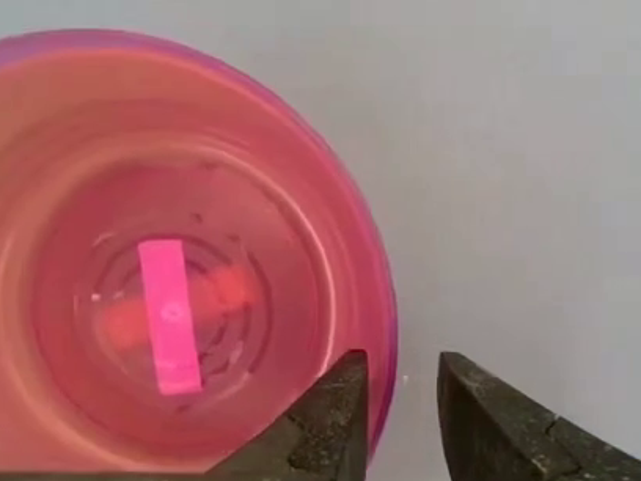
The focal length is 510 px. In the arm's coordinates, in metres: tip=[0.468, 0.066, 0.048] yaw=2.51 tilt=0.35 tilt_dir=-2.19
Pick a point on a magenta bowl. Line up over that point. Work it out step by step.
Magenta bowl: at (117, 268)
Spot straight below the gripper: (393, 355)
Gap right in the picture ≈ -0.072 m
Gap up in the picture ≈ 0.023 m
Picture right, in the arm's axes = (cos(yaw), sin(yaw)) = (cos(2.51), sin(2.51)) = (-0.807, 0.590)
Picture up, in the arm's axes = (-sin(yaw), cos(yaw)) = (-0.590, -0.807)
Move = gap right × picture right + gap up × picture up = -0.072 × (-0.807, 0.590) + 0.023 × (-0.590, -0.807) = (0.045, -0.061) m
Target = tip + move = (0.468, 0.066) + (0.045, -0.061) = (0.513, 0.005) m
Length of the move = √(0.045² + (-0.061)²) = 0.076 m
Lined up before moving (within 0.02 m)? 0.076 ≥ 0.02, so no
